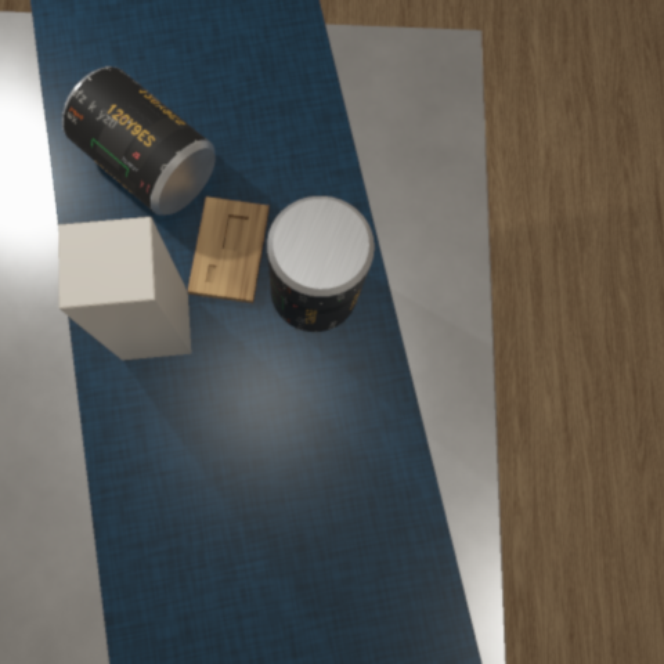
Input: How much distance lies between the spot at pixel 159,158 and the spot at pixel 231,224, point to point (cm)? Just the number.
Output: 9.0
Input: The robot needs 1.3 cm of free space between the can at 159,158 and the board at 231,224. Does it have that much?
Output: Nope
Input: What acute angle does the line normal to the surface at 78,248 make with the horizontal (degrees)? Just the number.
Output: 90
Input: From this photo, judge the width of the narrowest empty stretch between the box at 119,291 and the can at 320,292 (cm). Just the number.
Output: 7.0
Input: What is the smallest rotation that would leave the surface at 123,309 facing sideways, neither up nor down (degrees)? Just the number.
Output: 1
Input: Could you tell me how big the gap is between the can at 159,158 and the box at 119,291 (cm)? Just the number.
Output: 6.1
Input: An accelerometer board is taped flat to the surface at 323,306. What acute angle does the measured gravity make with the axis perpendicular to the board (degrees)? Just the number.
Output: 90
